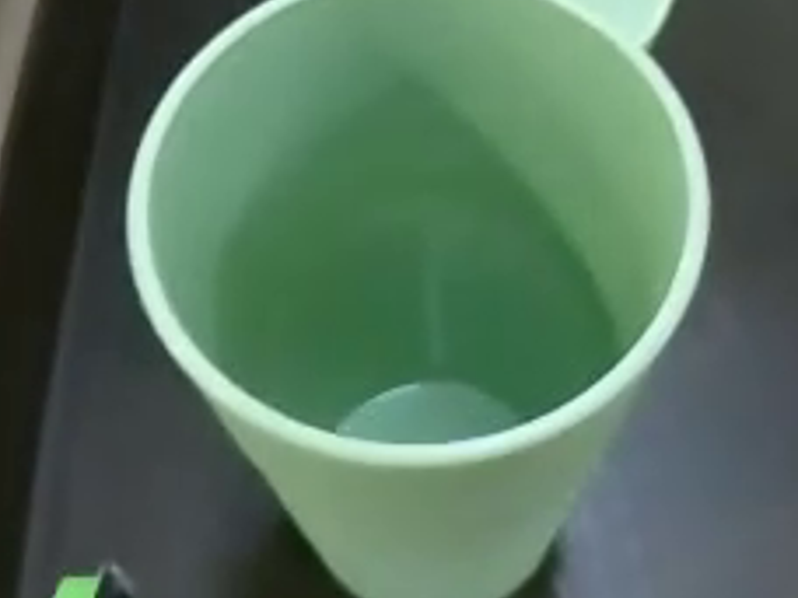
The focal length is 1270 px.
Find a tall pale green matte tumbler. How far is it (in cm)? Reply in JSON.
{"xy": [418, 201], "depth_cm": 26.3}
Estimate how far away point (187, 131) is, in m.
0.205
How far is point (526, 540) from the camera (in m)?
0.238
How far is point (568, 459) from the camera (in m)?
0.188
